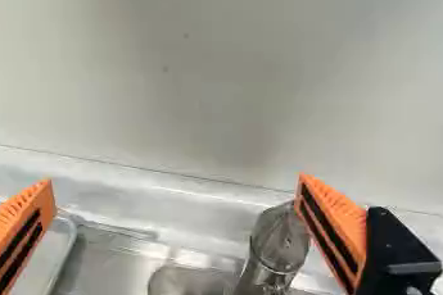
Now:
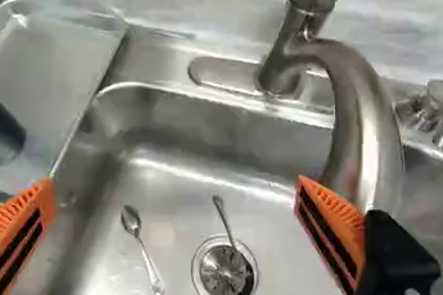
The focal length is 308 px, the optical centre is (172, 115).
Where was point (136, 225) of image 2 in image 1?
out of view
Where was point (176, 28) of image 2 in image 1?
[137, 225]
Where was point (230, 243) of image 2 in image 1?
out of view
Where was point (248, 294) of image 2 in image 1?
out of view
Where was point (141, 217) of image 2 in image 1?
out of view
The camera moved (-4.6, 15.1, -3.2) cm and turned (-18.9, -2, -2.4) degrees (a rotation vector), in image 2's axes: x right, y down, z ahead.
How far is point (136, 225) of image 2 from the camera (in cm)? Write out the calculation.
In image 1: out of view, so can't triangulate
Depth by eye ≈ 56.5 cm
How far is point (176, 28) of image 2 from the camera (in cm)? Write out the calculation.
In image 1: (137, 225)
Lens distortion: small
With the camera's turn undone = (137, 225) rotated by (18.9, 2, 2.4) degrees = (147, 118)
Shift in y = 118 - 28 = 90 px
Pixels from centre = 118 - 115 = 3 px
Depth = (focal length · move down - pixels from centre · move ahead) / shift = (308 · 15.1 - 3 · (-3.2)) / 90 = (4650.8 - (-9.6)) / 90 = 4660.4 / 90 = 51.8 cm
